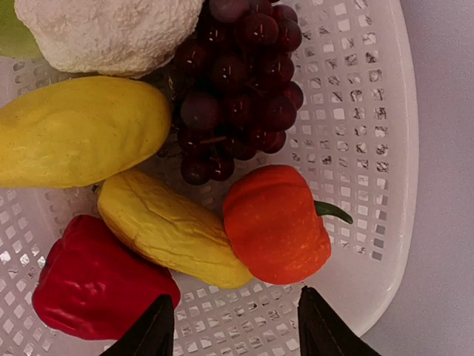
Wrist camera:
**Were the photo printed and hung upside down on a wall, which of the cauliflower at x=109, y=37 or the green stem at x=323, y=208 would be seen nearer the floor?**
The cauliflower.

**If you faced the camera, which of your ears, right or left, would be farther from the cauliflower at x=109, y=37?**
Left.

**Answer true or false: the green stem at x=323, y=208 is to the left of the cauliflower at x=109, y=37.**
False.

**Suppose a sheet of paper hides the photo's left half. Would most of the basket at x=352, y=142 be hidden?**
No.

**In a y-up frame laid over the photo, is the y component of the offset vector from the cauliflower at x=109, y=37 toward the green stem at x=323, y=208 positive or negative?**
Negative.

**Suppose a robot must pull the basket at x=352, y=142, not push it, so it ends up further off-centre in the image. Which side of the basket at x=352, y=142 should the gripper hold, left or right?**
Right.

